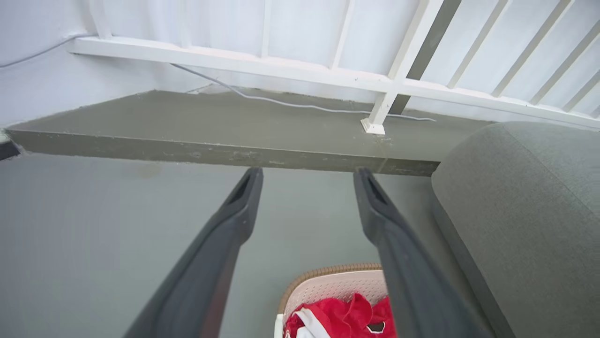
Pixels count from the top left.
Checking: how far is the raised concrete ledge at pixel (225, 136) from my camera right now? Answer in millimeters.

643mm

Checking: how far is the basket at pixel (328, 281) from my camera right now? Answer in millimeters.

370mm

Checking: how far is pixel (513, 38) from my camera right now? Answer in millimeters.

783mm

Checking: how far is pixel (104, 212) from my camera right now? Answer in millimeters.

501mm

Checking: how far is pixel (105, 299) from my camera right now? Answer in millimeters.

392mm

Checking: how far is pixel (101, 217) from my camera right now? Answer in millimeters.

492mm

